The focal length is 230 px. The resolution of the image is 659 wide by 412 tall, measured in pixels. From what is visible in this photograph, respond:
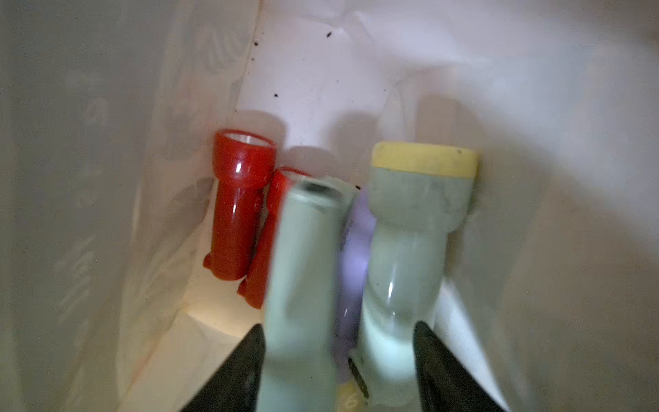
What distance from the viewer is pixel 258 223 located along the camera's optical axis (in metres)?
0.19

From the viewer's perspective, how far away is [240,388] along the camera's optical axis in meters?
0.07

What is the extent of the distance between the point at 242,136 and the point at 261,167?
0.03 metres

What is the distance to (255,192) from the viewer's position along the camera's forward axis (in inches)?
6.92

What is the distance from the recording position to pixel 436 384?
3.03 inches

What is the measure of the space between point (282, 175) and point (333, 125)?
0.06m

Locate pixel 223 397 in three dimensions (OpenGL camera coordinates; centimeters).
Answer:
(-3.0, -5.1, -6.6)

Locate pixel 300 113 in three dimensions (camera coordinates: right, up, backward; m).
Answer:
(-0.023, 0.067, -0.181)

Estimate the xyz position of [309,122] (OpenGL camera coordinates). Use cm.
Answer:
(-1.6, 6.1, -18.2)

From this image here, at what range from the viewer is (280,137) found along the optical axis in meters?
0.19

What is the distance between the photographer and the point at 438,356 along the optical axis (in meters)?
0.08

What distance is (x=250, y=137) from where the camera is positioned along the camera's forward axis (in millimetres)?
169

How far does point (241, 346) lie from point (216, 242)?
0.12 m

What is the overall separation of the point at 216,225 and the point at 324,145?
104 millimetres

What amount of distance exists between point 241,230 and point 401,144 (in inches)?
5.45

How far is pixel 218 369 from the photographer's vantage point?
0.237 feet

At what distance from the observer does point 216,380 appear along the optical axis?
0.224ft
